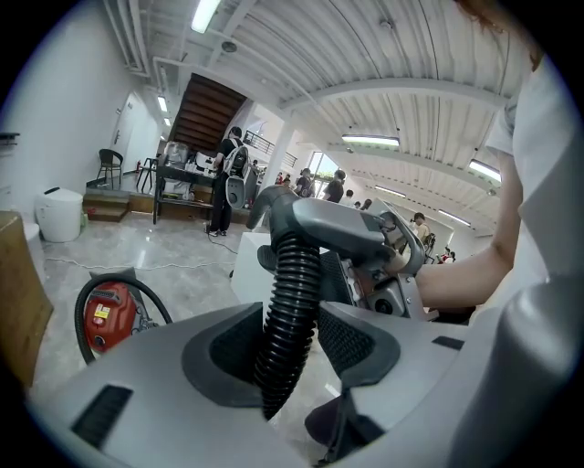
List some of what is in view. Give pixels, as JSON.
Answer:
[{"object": "small yellow label", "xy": [102, 313]}]

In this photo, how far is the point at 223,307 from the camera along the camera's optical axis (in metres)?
0.985

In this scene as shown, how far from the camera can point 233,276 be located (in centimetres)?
121.8

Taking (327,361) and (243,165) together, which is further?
(243,165)

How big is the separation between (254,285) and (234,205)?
57.64 inches

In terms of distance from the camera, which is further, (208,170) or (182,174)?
(208,170)

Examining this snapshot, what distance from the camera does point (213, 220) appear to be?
205.2 centimetres

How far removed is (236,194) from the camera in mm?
1994

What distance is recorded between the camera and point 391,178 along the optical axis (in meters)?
3.957

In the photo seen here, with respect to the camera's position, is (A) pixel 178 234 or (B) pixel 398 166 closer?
(A) pixel 178 234

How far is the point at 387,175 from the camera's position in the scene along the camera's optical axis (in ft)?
13.041

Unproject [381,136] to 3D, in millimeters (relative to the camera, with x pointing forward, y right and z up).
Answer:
(1881, 1607, 1761)

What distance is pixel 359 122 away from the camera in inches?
83.88

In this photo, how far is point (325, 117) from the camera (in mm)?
2313

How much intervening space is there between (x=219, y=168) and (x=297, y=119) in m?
2.295

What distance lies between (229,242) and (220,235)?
26.2 centimetres

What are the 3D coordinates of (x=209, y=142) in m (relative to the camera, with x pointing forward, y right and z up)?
(3.176, -2.336, 2.687)

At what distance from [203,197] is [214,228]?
83.2 cm
